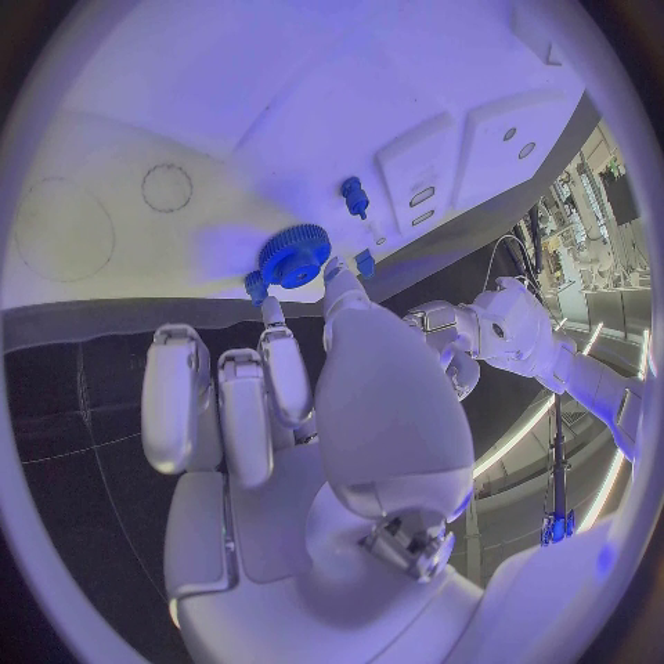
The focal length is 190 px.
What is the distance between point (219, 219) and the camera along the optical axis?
0.291 ft

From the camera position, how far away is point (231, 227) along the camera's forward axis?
3.92 inches

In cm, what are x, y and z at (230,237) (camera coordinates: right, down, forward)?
(-6.2, -4.9, 10.6)

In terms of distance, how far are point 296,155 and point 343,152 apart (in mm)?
27

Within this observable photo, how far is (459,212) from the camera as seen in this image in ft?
0.611

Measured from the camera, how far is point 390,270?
0.329 meters

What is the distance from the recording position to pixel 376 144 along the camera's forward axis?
8.3cm

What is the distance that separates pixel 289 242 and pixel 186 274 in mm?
80

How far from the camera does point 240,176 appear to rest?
2.85 inches

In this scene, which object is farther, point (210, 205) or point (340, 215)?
point (340, 215)

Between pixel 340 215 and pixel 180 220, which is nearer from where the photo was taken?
pixel 180 220

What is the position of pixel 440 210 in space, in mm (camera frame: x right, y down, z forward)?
(125, -105, 165)

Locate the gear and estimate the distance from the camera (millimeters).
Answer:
(293, 255), 133 millimeters

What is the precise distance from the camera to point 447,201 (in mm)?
151

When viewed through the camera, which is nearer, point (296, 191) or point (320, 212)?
point (296, 191)

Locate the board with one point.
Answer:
(208, 97)

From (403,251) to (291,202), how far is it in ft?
0.685

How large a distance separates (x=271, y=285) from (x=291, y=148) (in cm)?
14.0

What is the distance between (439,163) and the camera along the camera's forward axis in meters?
0.099
